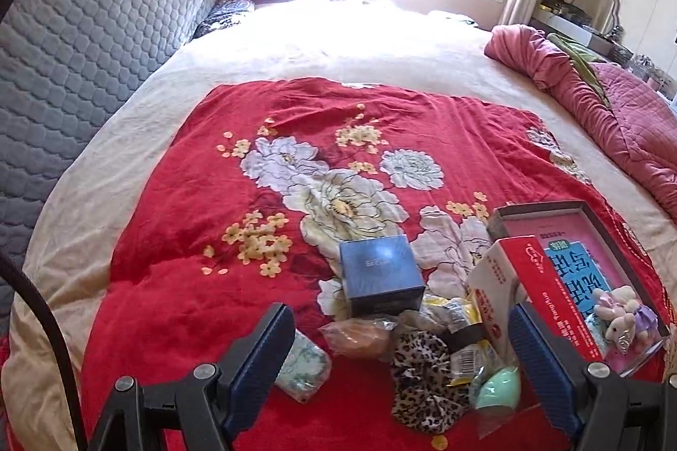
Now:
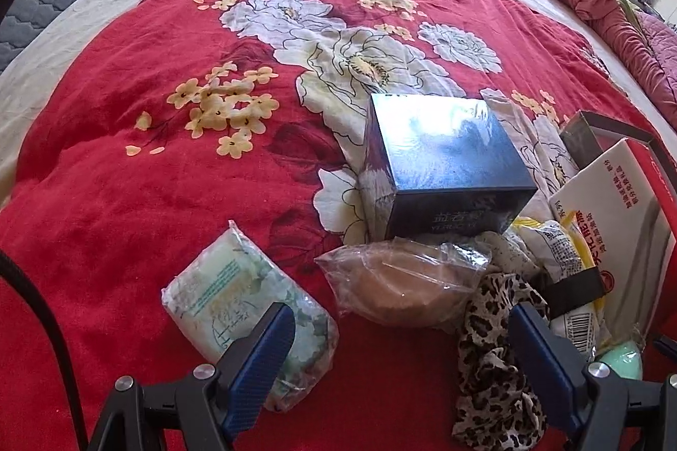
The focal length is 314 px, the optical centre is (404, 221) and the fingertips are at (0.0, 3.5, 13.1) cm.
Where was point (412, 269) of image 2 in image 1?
[360, 331]
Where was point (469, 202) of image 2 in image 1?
[391, 297]
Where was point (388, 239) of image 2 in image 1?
[353, 317]
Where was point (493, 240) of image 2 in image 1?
[409, 314]
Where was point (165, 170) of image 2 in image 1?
[232, 284]
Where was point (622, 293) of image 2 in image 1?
[506, 338]
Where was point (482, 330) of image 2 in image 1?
[400, 359]
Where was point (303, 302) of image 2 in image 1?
[314, 348]
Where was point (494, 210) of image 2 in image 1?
[410, 298]
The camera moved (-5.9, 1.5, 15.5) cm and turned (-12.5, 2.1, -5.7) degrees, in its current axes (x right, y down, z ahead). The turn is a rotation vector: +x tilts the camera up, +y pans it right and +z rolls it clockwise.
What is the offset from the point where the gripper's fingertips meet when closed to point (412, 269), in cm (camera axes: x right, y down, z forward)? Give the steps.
Same point in image 1: (360, 331)
Lens distortion: too large to triangulate
Depth ≈ 11.9 cm
Right of the camera = (x − centre x) × depth ÷ focal length = (412 − 404) × 11.9 ÷ 314 = 0.3 cm
Down from the camera = (y − centre y) × depth ÷ focal length = (269 − 221) × 11.9 ÷ 314 = 1.8 cm
From the fingertips = (right, down, depth) − fingertips = (0.3, 1.8, 11.9) − (0.0, 3.5, 13.1) = (0.3, -1.7, -1.2) cm
Between the fingers? no
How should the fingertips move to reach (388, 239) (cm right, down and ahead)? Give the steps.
Same point in image 1: (353, 317)
Lens distortion: too large to triangulate
Depth ≈ 14.7 cm
Right of the camera = (x − centre x) × depth ÷ focal length = (388 − 404) × 14.7 ÷ 314 = -0.7 cm
Down from the camera = (y − centre y) × depth ÷ focal length = (239 − 221) × 14.7 ÷ 314 = 0.8 cm
From the fingertips = (right, down, depth) − fingertips = (-0.7, 0.8, 14.7) − (0.0, 3.5, 13.1) = (-0.7, -2.7, 1.6) cm
Between the fingers? no
